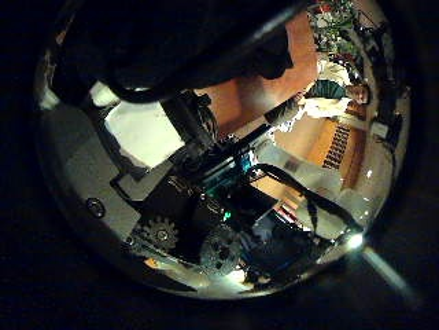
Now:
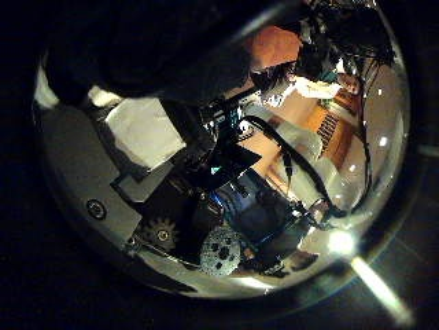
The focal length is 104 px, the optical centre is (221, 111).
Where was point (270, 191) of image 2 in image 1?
[288, 225]
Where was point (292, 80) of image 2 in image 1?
[301, 103]
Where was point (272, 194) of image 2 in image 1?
[290, 228]
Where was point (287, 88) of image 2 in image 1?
[297, 113]
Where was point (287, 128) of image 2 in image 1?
[306, 171]
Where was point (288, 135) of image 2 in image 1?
[307, 178]
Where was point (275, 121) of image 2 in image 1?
[292, 164]
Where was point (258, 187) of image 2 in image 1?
[275, 223]
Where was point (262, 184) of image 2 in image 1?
[279, 219]
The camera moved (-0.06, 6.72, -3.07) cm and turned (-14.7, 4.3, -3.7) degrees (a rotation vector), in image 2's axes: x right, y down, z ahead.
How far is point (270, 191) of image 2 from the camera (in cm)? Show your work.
Match in image 1: (288, 225)
Lens distortion: too large to triangulate
Depth ≈ 59.8 cm
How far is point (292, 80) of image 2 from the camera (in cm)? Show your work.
Match in image 1: (301, 103)
Lens distortion: too large to triangulate
Depth ≈ 82.0 cm
